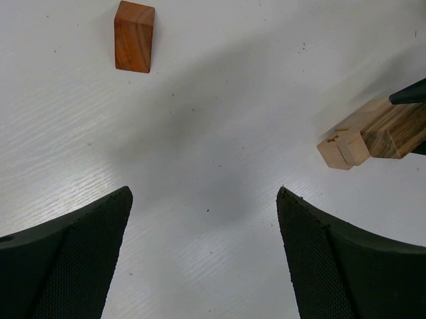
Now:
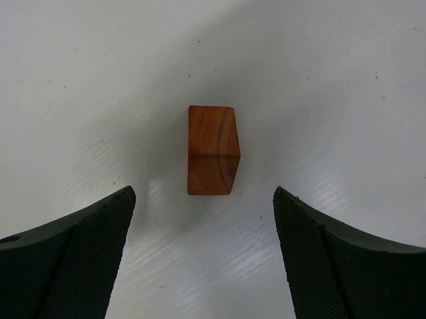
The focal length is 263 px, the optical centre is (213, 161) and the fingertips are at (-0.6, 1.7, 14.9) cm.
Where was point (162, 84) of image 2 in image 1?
out of view
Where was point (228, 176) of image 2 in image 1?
[146, 48]
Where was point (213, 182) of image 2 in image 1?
[135, 54]
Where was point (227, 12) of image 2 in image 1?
out of view
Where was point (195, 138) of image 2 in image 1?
[121, 13]
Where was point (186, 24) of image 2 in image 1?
out of view
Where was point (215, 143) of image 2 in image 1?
[136, 18]
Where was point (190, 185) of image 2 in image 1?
[117, 57]
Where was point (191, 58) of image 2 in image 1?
out of view
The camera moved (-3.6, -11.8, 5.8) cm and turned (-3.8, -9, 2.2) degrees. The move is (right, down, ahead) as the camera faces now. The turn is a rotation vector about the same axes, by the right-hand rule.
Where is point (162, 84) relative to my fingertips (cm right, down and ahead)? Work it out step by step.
Match in image 1: out of view, so can't triangulate
Depth ≈ 16.6 cm
Right of the camera = (x - centre x) · depth / focal length = (162 - 213) · 16.6 / 263 = -3.2 cm
Down from the camera = (y - centre y) · depth / focal length = (84 - 161) · 16.6 / 263 = -4.9 cm
Offset = (right, down, depth) - fingertips = (-3.2, -4.9, 16.6) - (-0.6, 1.7, 14.9) = (-2.6, -6.6, 1.7) cm
Is that point where the fingertips would close? no
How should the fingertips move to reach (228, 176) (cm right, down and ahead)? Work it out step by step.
Match in image 1: (146, 48)
Lens distortion: small
Corrected for the turn = (146, 48) rotated by (3.8, 9, -2.2) degrees = (183, 32)
Parallax in y = 32 - 176 = -144 px
Pixels from centre = 32 - 161 = -129 px
Depth = (focal length · move down - pixels from centre · move ahead) / parallax = (263 · (-11.8) - (-129) · 5.8) / (-144) = (-3103.4 - (-748.2)) / (-144) = -2355.2 / (-144) = 16.4 cm
Right of the camera = (x - centre x) · depth / focal length = (228 - 213) · 16.4 / 263 = 0.9 cm
Down from the camera = (y - centre y) · depth / focal length = (176 - 161) · 16.4 / 263 = 0.9 cm
Offset = (right, down, depth) - fingertips = (0.9, 0.9, 16.4) - (-0.6, 1.7, 14.9) = (1.5, -0.8, 1.5) cm
Is that point where the fingertips would close? maybe
